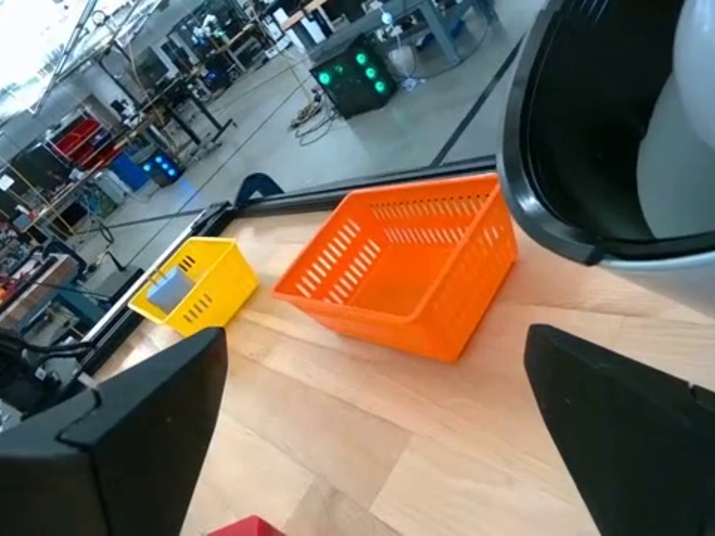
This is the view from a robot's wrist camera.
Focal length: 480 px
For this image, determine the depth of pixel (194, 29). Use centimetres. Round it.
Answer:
Close to 423 cm.
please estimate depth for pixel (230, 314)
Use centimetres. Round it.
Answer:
Approximately 49 cm.
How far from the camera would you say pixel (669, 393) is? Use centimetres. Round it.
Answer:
Roughly 7 cm.
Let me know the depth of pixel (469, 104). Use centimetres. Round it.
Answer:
Depth: 264 cm.
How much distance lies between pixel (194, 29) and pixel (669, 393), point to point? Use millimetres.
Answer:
Roughly 4928 mm in a straight line.
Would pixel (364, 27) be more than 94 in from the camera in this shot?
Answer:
Yes.
